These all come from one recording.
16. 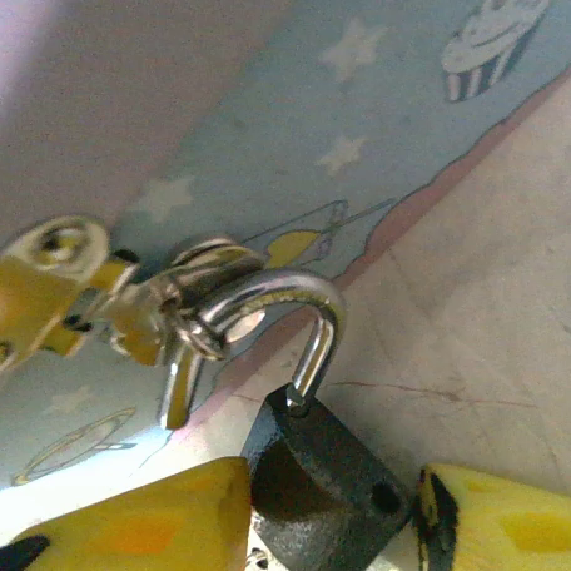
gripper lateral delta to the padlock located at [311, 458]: left by 0.005 metres
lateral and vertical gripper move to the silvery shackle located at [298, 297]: left by 0.006 metres; up by 0.042 metres
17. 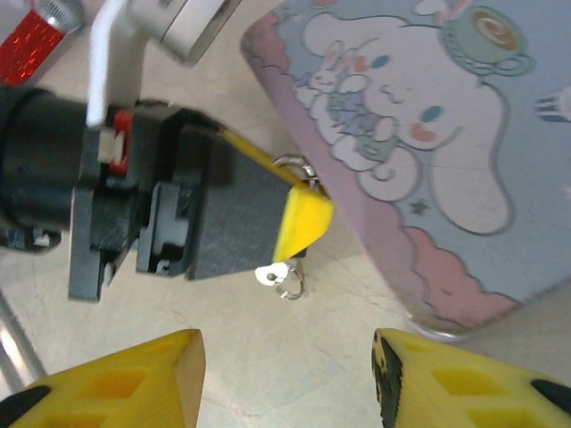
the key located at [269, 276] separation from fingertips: 0.103 metres
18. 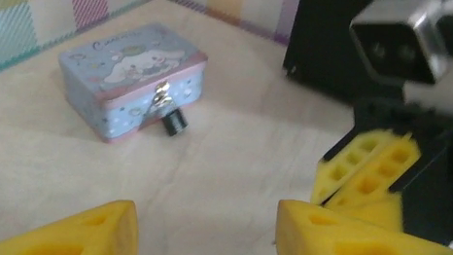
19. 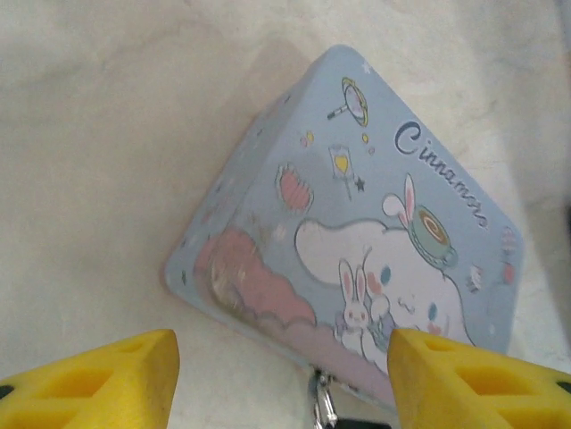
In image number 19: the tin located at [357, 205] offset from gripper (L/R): right by 0.031 metres
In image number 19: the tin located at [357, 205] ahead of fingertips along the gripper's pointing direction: 0.065 metres
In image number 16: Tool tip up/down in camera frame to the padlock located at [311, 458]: up
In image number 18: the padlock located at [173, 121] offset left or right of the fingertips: left by 0.040 metres
